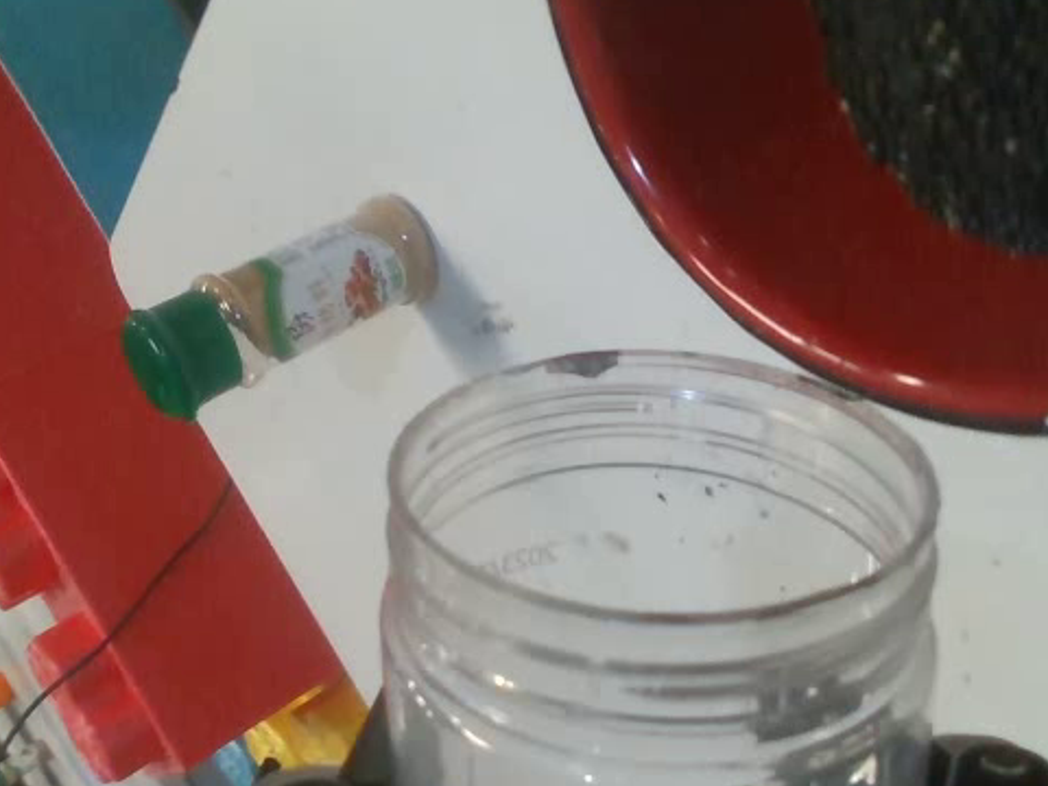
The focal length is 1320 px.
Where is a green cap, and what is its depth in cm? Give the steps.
Pixel: (177, 343)
Opposite edges: (159, 304), (204, 401)
Size in pixels = sqrt((204 - 159)^2 + (401 - 304)^2) = 107 px
Physical size: about 3.2 cm
Distance from the camera = focal length * physical size / size in pixels = 1320 * 3.2 / 107 = 39.5 cm
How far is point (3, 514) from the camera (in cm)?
90.8
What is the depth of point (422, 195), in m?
0.42
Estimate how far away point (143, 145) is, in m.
0.98
